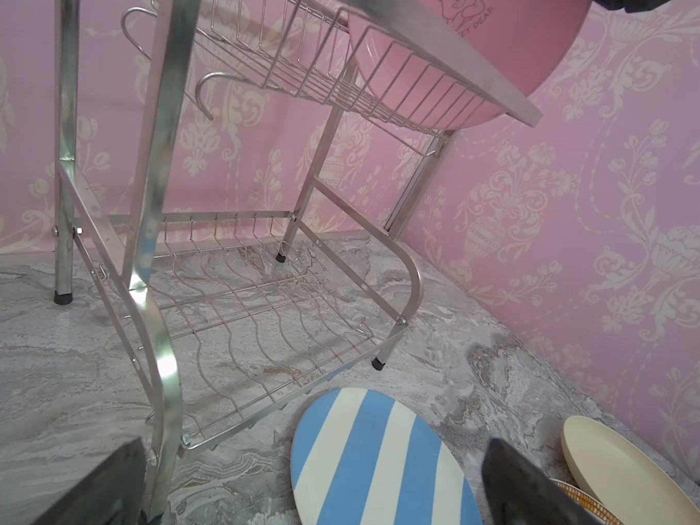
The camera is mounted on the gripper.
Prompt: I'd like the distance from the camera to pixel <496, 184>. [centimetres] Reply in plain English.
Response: Pixel <496, 184> sits 83.0 centimetres from the camera.

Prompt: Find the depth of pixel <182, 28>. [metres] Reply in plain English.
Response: From the lens, pixel <182, 28> is about 0.134 metres away.

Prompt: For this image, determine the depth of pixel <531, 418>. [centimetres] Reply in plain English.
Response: Pixel <531, 418> appears at a camera distance of 56.5 centimetres.

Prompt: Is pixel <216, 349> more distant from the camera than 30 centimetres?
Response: yes

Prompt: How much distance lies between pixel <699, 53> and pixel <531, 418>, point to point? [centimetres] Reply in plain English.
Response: Going straight from pixel <699, 53> to pixel <531, 418> covers 61.6 centimetres.

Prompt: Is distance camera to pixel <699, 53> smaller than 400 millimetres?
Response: no

